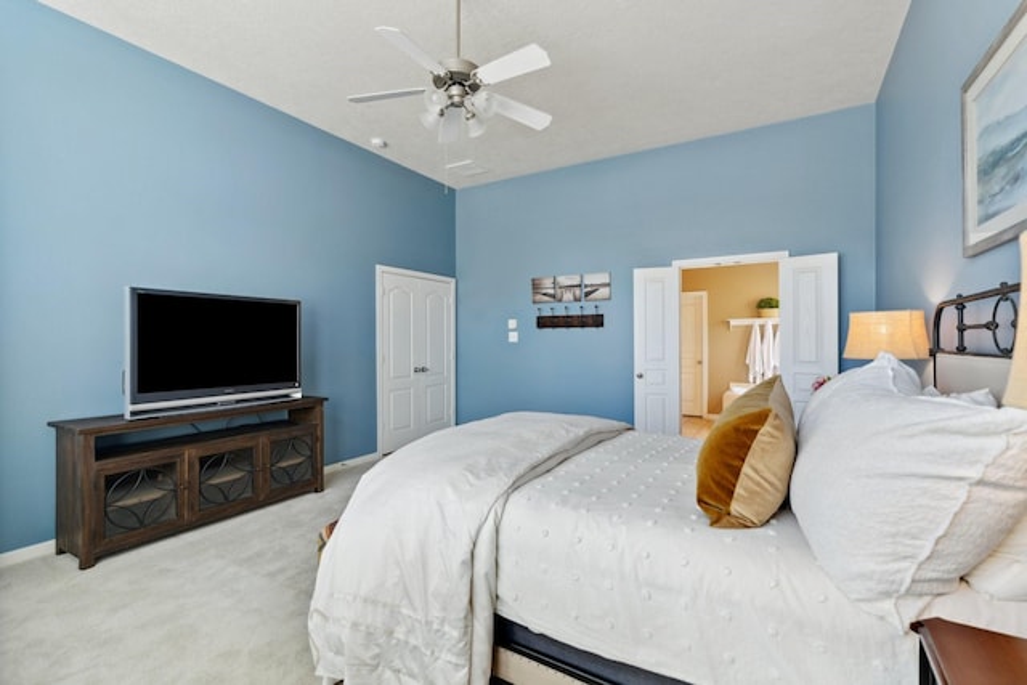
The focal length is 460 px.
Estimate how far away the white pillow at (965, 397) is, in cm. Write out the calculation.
Endpoints: (922, 395), (996, 398)
Physical span ≈ 21.2 cm
Span in pixels = √((996 − 922)² + (398 − 395)²) = 74 px
Distance from the camera = focal length × physical span ÷ span in pixels = 460 × 21.2 ÷ 74 = 131.8 cm
